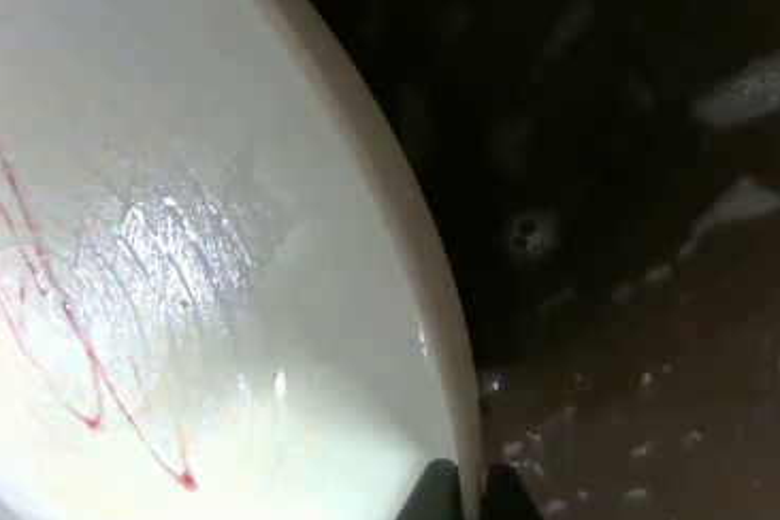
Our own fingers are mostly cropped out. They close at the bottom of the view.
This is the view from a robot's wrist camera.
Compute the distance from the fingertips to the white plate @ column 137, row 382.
~7.1cm
